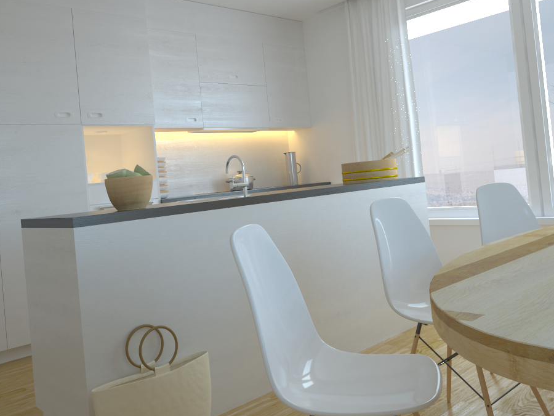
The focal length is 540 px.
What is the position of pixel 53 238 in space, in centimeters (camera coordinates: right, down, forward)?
(-91, 12, 225)

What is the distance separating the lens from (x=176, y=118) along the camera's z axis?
15.5 feet

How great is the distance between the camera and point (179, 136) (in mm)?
5175

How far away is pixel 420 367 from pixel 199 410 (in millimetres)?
1101

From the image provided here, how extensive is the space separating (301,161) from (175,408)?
4.07 metres

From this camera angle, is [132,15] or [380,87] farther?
[380,87]

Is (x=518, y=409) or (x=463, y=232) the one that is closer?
(x=518, y=409)

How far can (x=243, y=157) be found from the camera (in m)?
5.69

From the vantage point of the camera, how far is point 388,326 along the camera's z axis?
3357 millimetres

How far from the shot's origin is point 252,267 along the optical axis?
151 cm

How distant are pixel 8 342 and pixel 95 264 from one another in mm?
1909

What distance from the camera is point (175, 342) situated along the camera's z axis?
2230 millimetres

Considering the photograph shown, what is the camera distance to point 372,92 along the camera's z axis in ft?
16.6

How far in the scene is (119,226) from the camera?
2.21m

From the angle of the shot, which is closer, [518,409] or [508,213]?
[518,409]

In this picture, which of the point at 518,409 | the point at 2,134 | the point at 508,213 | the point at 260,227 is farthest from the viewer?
the point at 2,134

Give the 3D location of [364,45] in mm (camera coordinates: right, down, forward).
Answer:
(839, -1553, 5094)

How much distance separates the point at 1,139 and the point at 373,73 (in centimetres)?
320

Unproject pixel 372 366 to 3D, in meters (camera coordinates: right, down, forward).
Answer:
(0.27, 0.45, 1.60)

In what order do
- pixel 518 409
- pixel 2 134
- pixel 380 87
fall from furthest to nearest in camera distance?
pixel 380 87, pixel 2 134, pixel 518 409

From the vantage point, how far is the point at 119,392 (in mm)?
2068

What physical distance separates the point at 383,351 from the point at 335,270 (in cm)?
54

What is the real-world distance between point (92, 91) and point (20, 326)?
5.53ft
